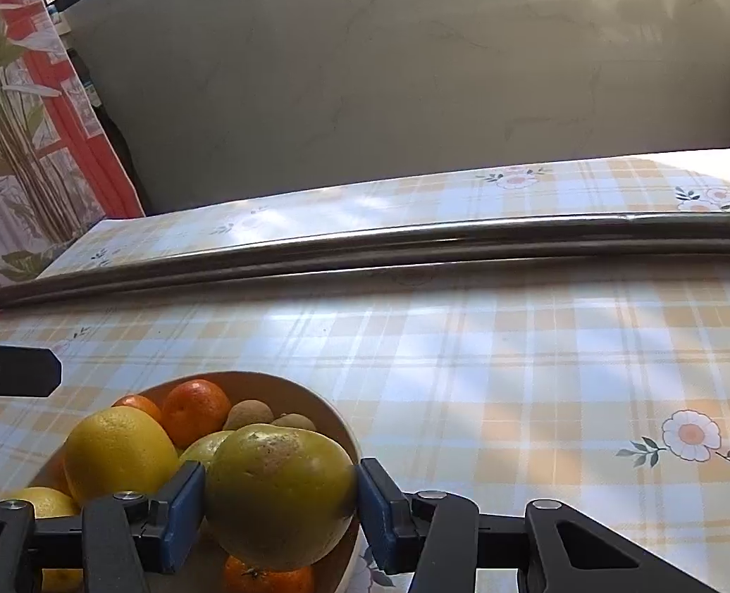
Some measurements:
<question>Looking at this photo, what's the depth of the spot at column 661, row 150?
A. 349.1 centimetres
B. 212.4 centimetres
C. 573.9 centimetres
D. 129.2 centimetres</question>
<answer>D</answer>
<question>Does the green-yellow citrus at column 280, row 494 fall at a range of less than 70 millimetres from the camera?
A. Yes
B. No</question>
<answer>B</answer>
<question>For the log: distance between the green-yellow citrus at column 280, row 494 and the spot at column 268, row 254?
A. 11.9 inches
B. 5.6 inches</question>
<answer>A</answer>
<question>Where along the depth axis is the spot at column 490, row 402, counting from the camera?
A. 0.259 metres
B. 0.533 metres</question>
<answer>A</answer>
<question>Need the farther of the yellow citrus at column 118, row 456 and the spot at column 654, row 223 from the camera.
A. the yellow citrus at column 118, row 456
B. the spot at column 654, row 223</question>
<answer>B</answer>
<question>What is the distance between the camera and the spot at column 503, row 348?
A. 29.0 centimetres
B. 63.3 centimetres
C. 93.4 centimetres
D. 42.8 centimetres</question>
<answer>A</answer>
